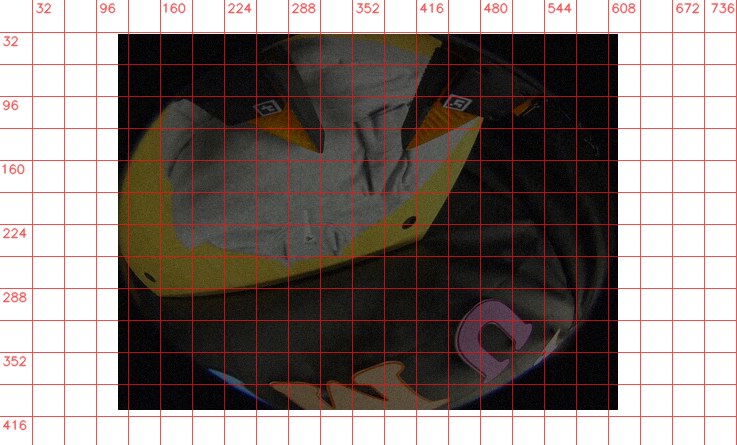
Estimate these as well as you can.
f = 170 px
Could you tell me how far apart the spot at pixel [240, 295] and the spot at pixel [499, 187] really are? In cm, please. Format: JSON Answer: {"value_cm": 116.2}
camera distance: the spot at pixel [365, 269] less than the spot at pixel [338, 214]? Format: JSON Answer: {"value": false}
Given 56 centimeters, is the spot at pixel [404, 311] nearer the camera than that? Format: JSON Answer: {"value": true}
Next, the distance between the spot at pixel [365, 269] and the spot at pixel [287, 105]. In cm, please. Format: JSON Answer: {"value_cm": 48.8}
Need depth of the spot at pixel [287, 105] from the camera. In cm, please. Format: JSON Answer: {"value_cm": 6.5}
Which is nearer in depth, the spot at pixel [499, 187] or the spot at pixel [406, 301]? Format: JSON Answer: {"value": "spot at pixel [406, 301]"}
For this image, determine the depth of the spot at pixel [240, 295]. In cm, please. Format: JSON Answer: {"value_cm": 33.6}
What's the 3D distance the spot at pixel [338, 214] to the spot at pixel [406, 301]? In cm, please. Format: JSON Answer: {"value_cm": 31.4}
